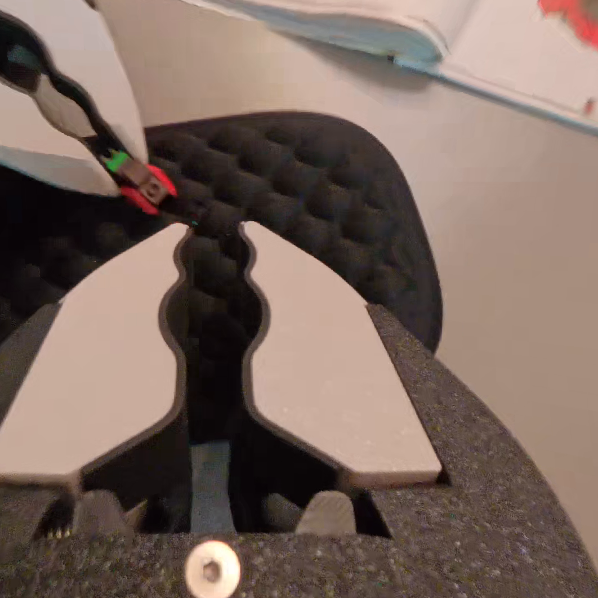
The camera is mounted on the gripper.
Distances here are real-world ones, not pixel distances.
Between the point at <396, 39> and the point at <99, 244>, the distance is 16 cm.
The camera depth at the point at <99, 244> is 16 cm.
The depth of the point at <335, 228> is 17 cm.
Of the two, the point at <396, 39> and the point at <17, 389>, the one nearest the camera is the point at <17, 389>.
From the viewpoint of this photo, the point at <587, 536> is 16 cm away.
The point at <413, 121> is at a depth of 21 cm.
